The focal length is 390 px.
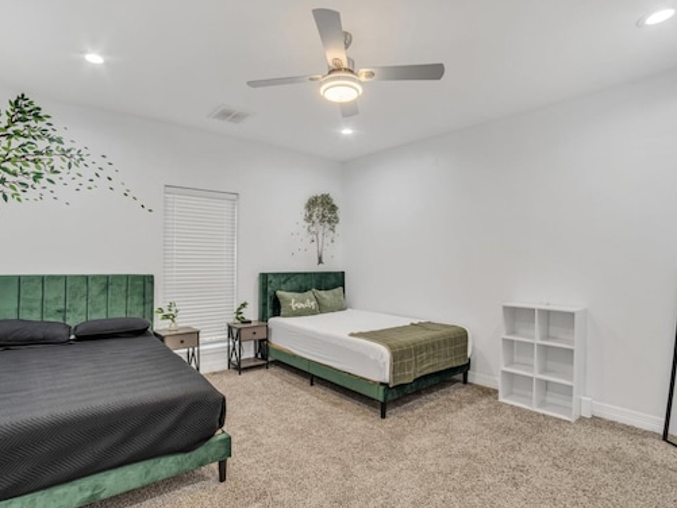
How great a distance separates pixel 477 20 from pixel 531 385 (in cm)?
335

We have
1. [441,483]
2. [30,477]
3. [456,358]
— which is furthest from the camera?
[456,358]

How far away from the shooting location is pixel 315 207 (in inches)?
224

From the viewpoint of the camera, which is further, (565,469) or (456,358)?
(456,358)

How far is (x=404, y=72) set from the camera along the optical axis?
235cm

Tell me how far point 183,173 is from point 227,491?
3.41 meters

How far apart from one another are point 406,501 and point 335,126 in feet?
12.0

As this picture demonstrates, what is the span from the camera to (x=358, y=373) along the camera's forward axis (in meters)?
3.64

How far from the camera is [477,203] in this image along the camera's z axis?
4534 mm

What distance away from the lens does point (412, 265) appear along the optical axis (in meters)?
5.13

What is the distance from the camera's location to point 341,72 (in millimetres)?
2325

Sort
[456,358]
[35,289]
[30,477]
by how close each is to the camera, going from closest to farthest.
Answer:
[30,477]
[35,289]
[456,358]

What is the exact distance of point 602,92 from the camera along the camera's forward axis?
367cm

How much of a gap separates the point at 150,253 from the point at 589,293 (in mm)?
4377

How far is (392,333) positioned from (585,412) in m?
1.78

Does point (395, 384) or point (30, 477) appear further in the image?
point (395, 384)

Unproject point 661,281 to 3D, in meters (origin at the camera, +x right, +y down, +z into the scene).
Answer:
(2.58, 0.22, 3.37)

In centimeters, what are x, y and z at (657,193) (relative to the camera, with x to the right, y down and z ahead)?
(257, -49, 338)

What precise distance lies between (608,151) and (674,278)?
3.85ft

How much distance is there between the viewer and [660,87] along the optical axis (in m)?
3.37

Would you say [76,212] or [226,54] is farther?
[76,212]

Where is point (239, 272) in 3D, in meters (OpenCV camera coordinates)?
(-1.27, 0.23, 4.94)

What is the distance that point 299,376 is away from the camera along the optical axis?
4.56 m
